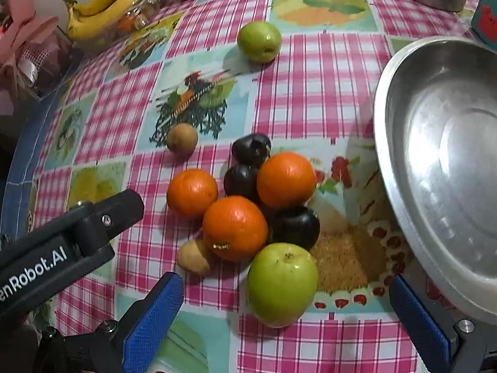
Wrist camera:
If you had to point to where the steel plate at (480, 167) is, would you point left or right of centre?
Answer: right
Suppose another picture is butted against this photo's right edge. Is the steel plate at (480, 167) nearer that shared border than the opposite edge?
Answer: yes
